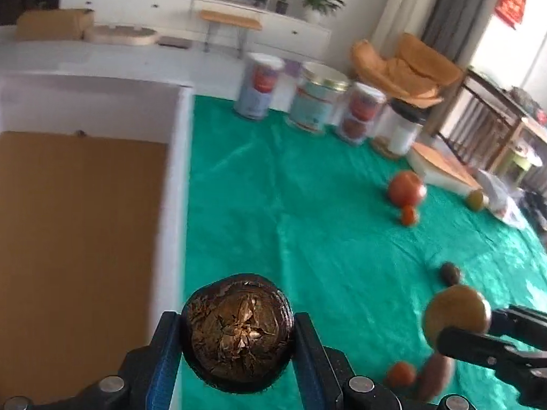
1. Grasp planning: width of the dark fruit at (238, 320)? Reply in plain English.
The width across the dark fruit at (238, 320) works out to 3.6 cm.
2. what depth is the dark fruit at (238, 320) at
Reply in plain English.
The camera sees the dark fruit at (238, 320) at a depth of 10.1 cm.
